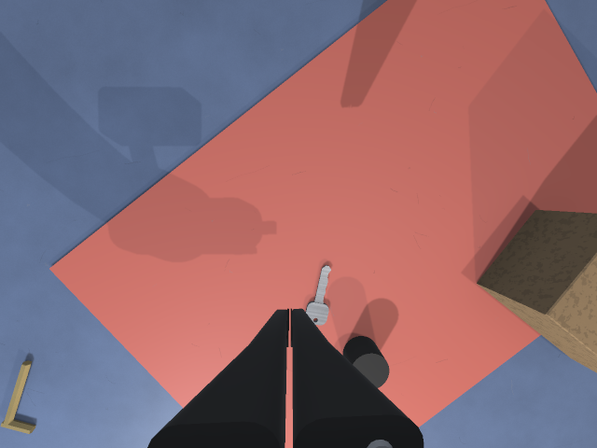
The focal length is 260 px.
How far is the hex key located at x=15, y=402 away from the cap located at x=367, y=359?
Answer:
It's about 11.3 inches.
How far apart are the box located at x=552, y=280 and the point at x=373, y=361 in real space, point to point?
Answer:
Approximately 5.4 inches.
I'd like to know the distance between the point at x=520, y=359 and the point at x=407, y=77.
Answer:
Roughly 10.8 inches in a straight line.
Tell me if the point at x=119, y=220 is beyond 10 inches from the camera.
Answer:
No
